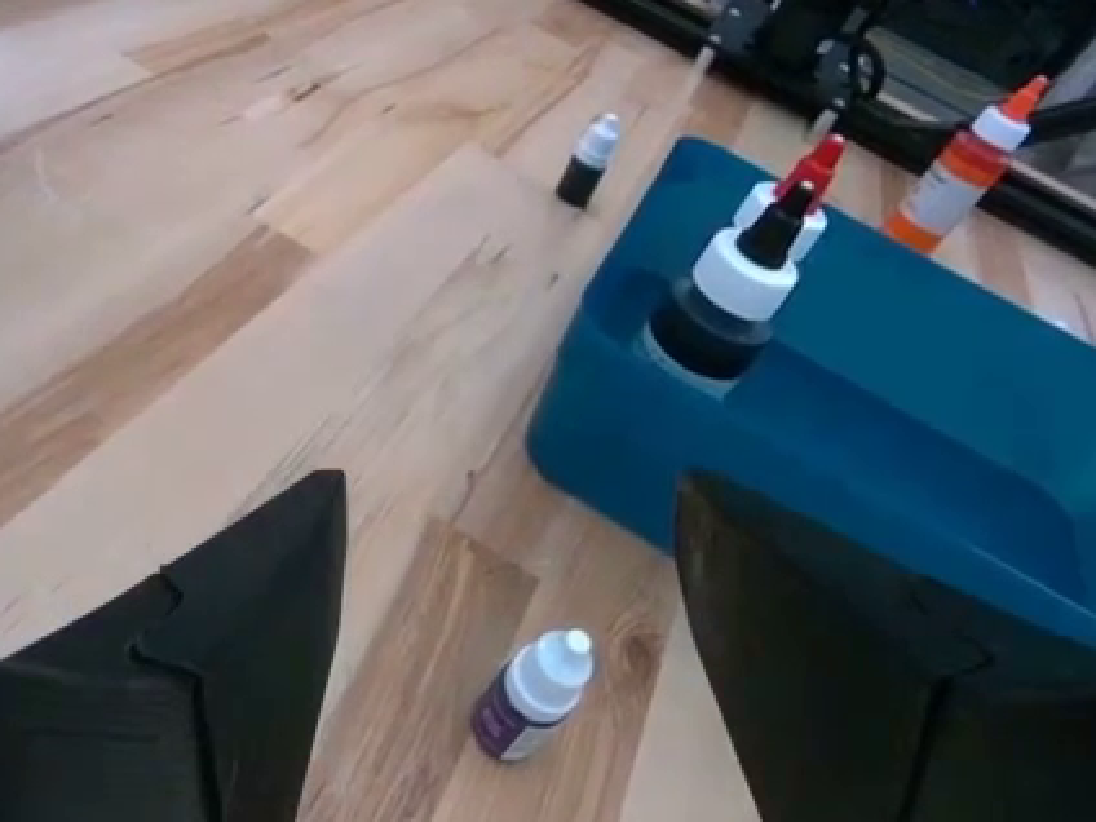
- What width must the gripper clear to close on the small bottle near (533, 694)?
- Something like 0.02 metres.
- Which lies at a shorter distance from the camera: the blue bin near (926, 420) or the small bottle near (533, 694)?
- That would be the small bottle.
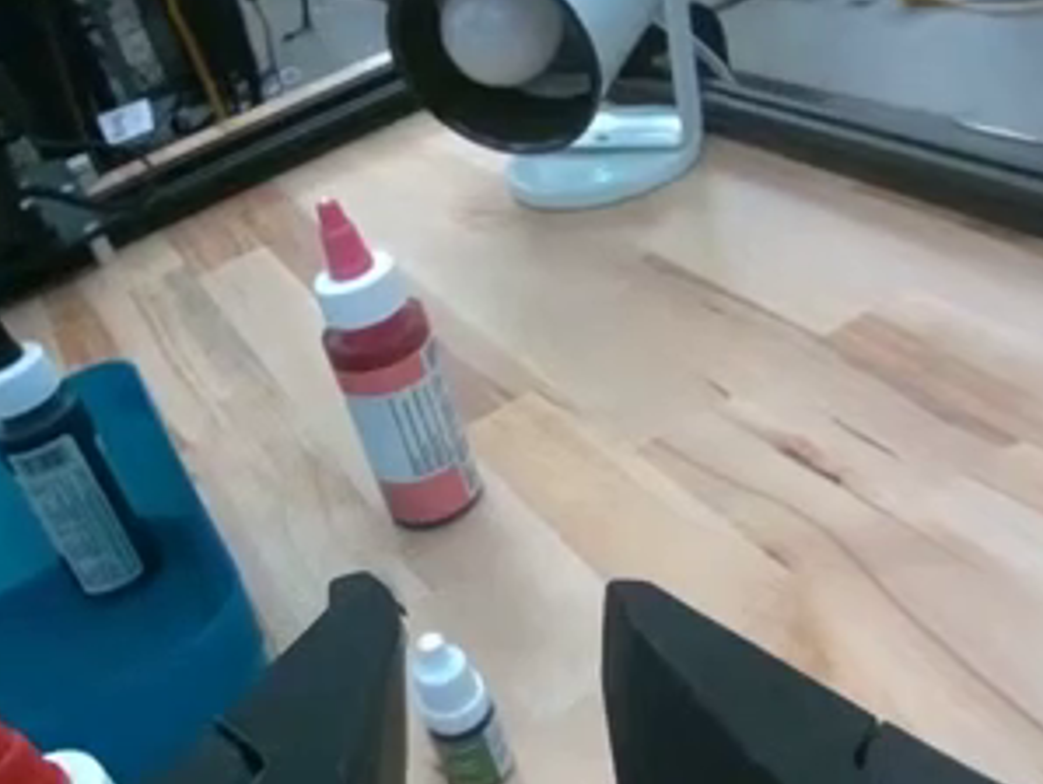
- What width must the gripper clear to close on the red-topped bottle near (379, 344)?
- Something like 0.03 metres.
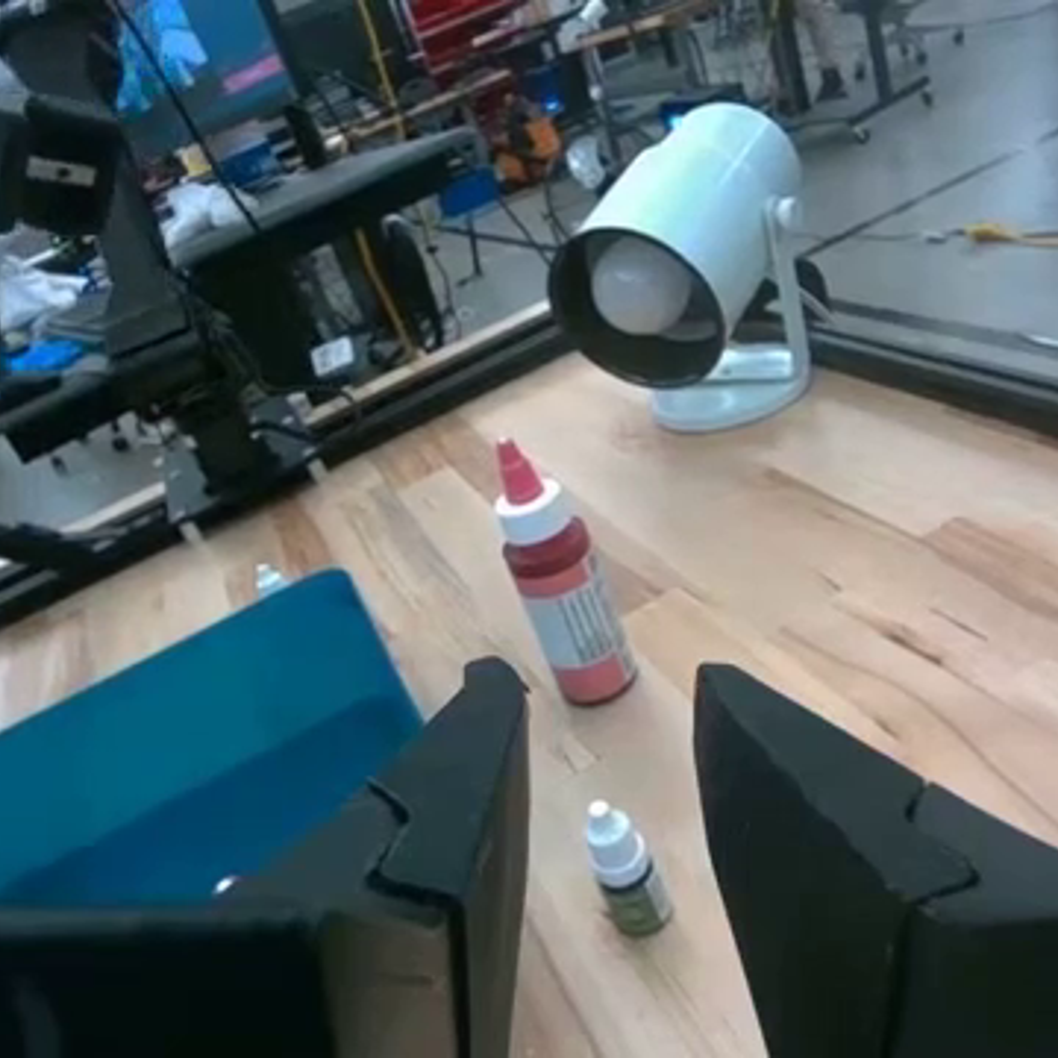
- What width must the gripper clear to close on the red-tipped bottle near (553, 559)?
- Something like 0.03 metres.
